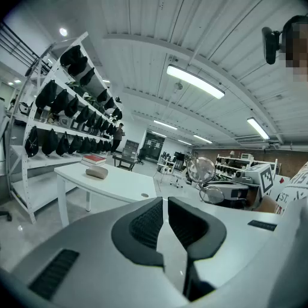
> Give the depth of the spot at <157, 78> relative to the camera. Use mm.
1966 millimetres
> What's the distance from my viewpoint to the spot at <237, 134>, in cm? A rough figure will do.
309 centimetres
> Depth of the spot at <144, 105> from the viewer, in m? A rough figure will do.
3.86 metres
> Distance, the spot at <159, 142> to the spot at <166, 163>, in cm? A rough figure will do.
121 centimetres
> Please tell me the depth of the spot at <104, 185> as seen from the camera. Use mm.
591 millimetres
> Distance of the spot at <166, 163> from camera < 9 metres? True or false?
true
